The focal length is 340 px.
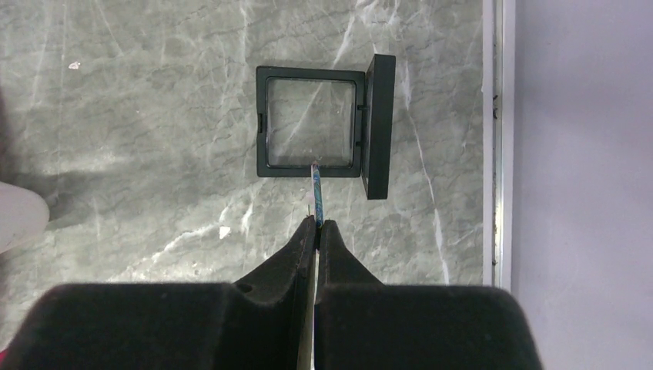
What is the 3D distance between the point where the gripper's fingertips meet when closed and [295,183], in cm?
8.9

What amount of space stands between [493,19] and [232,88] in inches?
7.40

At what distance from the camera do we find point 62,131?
20.4cm

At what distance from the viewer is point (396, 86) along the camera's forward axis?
0.23 m

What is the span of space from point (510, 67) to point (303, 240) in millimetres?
234

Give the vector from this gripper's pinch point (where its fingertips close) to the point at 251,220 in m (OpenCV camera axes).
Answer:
(-0.051, 0.007, 0.084)

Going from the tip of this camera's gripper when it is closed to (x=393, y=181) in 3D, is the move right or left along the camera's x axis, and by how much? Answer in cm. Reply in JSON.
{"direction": "right", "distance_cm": 5.0}

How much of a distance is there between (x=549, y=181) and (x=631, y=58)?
99 mm

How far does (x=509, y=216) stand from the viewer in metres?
0.28

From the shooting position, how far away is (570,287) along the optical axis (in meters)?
0.25

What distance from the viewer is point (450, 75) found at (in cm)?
23.6

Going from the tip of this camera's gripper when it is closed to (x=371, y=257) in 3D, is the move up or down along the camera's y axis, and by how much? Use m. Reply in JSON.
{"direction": "down", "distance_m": 0.037}

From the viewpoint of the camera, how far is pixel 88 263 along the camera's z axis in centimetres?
22.2

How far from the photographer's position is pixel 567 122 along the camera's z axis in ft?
0.78

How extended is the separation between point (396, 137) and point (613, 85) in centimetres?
13.3

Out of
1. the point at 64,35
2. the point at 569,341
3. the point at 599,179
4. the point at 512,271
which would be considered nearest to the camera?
the point at 64,35

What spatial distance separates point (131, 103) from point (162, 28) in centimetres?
5.0

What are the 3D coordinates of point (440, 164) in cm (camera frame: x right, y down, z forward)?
(8.0, -1.4, 24.8)

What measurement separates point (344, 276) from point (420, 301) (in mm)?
51

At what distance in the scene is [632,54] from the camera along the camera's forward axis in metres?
0.19

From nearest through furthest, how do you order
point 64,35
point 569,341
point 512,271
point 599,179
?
1. point 64,35
2. point 599,179
3. point 569,341
4. point 512,271

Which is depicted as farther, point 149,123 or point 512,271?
point 512,271

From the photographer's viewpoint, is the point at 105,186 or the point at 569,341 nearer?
the point at 105,186

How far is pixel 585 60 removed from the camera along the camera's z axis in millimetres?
216

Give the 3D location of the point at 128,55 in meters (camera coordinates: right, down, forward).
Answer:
(-0.124, -0.078, 0.202)

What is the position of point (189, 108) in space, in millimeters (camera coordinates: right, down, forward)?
(-92, -48, 213)

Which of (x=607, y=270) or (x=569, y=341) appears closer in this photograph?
(x=607, y=270)
